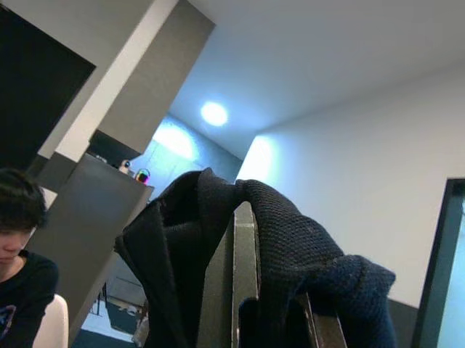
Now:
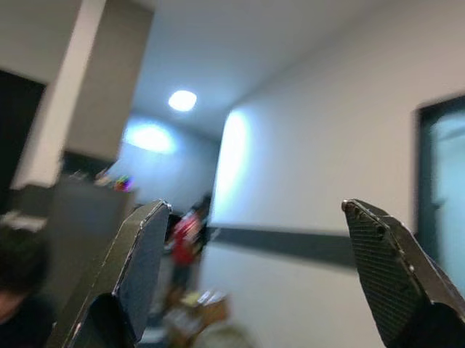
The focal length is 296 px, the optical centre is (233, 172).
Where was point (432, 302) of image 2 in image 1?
on the gripper
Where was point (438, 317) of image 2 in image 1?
on the gripper
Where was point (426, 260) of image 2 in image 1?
on the gripper
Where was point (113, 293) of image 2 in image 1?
on the gripper
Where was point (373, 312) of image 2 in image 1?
on the gripper
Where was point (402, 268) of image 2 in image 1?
on the gripper
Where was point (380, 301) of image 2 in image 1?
on the gripper
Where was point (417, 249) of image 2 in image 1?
on the gripper
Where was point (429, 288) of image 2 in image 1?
on the gripper
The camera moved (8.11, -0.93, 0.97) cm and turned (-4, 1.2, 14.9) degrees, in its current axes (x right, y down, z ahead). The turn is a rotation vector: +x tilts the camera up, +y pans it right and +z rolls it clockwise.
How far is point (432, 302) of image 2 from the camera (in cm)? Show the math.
Match in image 1: it moves with the camera, so can't triangulate
Depth by eye ≈ 6.3 cm
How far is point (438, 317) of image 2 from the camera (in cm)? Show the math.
Match in image 1: it moves with the camera, so can't triangulate
Depth by eye ≈ 6.4 cm
